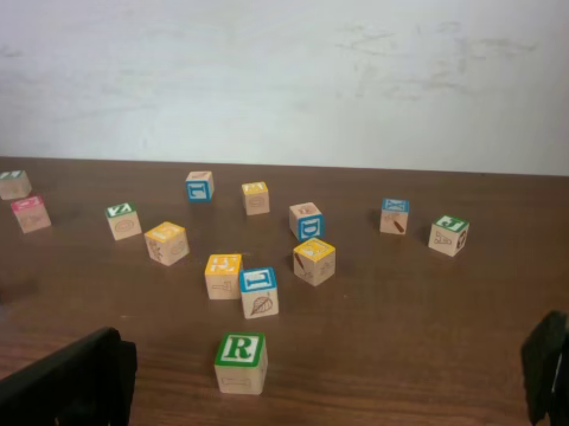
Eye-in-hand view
Query: How far away does the point at <372, 236> sit from the point where this was shot?
A: 84.4 cm
B: 160.1 cm
C: 44.5 cm
Result: C
Query: Guess how far the point at <427, 334> is from the lens.
A: 14.6 cm
B: 31.2 cm
C: 142.4 cm
D: 66.7 cm
Result: B
Query: Say the depth of the point at <524, 107>.
A: 32.7 cm
B: 52.9 cm
Result: B
Query: Is the point at <332, 81> farther from the camera than the point at <238, 400>?
A: Yes
B: No
Result: A
Query: How much distance separates the camera from the point at <181, 314>?
A: 5.5 cm
B: 18.9 cm
C: 10.2 cm
D: 35.1 cm
Result: D
Query: Tell me the distance from the viewpoint to the point at <517, 134>.
A: 55.0 cm
B: 91.3 cm
C: 151.6 cm
D: 33.1 cm
Result: A
